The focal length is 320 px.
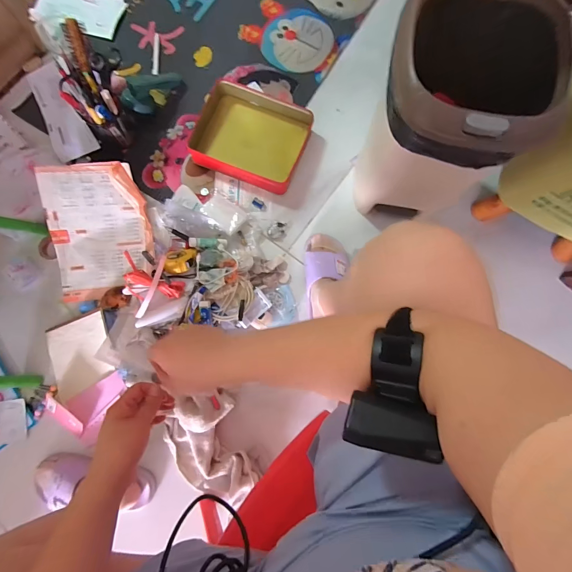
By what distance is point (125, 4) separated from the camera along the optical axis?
2.788 feet

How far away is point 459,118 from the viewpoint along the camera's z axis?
411mm

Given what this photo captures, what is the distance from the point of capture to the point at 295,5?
86.3 centimetres

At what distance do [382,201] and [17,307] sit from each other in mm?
833

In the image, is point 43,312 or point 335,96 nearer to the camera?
point 43,312

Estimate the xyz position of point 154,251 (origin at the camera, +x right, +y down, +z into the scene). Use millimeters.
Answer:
(-298, -78, 731)

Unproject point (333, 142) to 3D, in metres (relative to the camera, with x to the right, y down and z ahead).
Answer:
(0.117, -0.356, 0.801)

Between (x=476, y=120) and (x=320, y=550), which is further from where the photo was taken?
(x=476, y=120)

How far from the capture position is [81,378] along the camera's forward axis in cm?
70.4

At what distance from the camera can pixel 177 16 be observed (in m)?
0.84

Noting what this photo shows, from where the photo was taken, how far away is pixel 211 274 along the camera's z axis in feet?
2.23

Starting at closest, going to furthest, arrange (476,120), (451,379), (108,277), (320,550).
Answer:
(451,379) < (320,550) < (476,120) < (108,277)

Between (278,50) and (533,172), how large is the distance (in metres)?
0.67

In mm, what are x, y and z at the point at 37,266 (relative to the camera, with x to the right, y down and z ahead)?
(-566, -44, 738)

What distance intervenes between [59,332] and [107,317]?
0.11 m

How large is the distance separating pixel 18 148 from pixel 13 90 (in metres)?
0.17

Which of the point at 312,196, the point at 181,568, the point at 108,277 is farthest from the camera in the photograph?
the point at 312,196

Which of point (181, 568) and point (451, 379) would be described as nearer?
point (451, 379)

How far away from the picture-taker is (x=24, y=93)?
2.599 ft

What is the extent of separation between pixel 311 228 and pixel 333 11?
60.3 cm

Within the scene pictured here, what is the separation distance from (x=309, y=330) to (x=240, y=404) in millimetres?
461

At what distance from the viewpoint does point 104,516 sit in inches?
11.86

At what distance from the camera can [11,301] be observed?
2.338 feet
